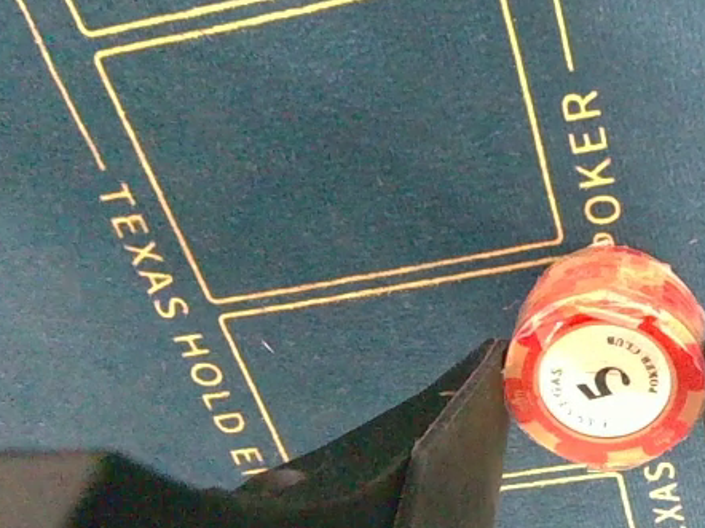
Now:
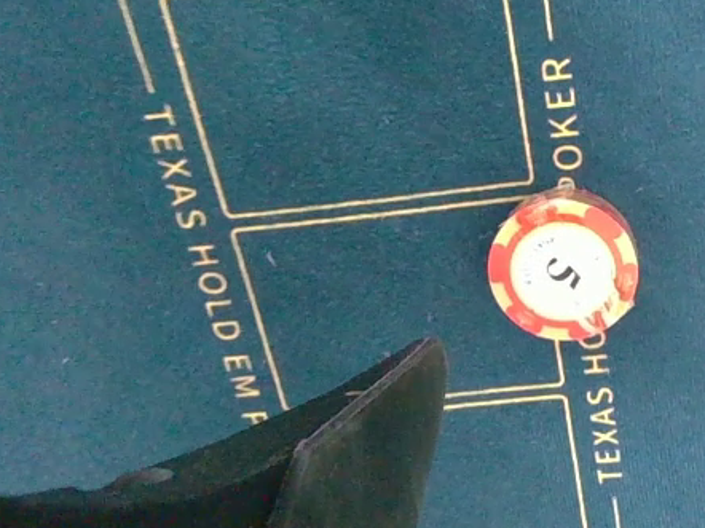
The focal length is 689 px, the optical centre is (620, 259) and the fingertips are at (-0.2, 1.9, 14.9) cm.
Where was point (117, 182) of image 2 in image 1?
[83, 273]
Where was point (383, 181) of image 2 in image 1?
[384, 251]
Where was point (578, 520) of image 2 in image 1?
out of view
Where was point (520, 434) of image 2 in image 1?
[571, 515]
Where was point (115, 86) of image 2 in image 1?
[61, 166]
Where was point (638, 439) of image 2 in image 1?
out of view
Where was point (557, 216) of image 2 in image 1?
[594, 313]
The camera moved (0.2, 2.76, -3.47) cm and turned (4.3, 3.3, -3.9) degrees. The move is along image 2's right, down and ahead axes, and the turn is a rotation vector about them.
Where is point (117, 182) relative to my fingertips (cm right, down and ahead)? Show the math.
Match in image 1: (83, 273)
Lens distortion: small
With the camera's turn undone = (83, 273) rotated by (-4.3, -3.3, 3.9) degrees = (13, 287)
Shift in y = 287 - 182 = 105 px
Pixels from centre = 287 - 259 = 28 px
Depth = (focal length * move down - pixels from centre * move ahead) / shift = (689 * 2.76 - 28 * (-3.47)) / 105 = (1901.64 - (-97.16)) / 105 = 1998.8 / 105 = 19.0 cm
Right of the camera ~ -14.1 cm
Down from the camera ~ -2.2 cm
From the fingertips = (right, down, depth) - fingertips = (-14.1, -2.2, 19.0) - (-0.2, 1.9, 14.9) = (-13.9, -4.1, 4.1) cm
Is that point where the fingertips would close? no
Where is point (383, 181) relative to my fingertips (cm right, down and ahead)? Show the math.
Match in image 1: (384, 251)
Lens distortion: small
With the camera's turn undone = (384, 251) rotated by (-4.3, -3.3, 3.9) degrees = (338, 285)
Shift in y = 285 - 181 = 104 px
Pixels from centre = 285 - 259 = 26 px
Depth = (focal length * move down - pixels from centre * move ahead) / shift = (689 * 2.76 - 26 * (-3.47)) / 104 = (1901.64 - (-90.22)) / 104 = 1991.86 / 104 = 19.2 cm
Right of the camera = (x - centre x) * depth / focal length = (383 - 620) * 19.2 / 689 = -6.6 cm
Down from the camera = (y - centre y) * depth / focal length = (181 - 259) * 19.2 / 689 = -2.2 cm
From the fingertips = (right, down, depth) - fingertips = (-6.6, -2.2, 19.2) - (-0.2, 1.9, 14.9) = (-6.4, -4.1, 4.3) cm
Is that point where the fingertips would close? no
